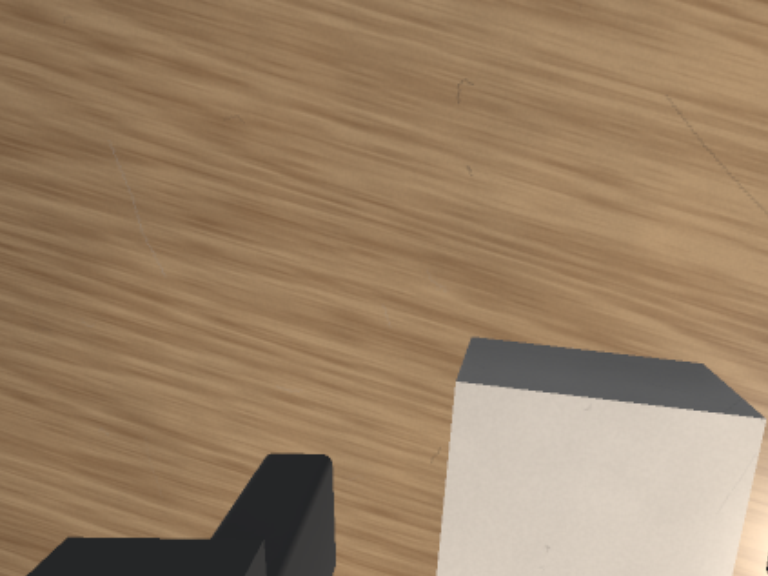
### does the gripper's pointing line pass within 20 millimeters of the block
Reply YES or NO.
YES

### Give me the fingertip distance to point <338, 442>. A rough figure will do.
approximately 69 millimeters

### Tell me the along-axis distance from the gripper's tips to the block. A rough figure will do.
approximately 8 millimeters

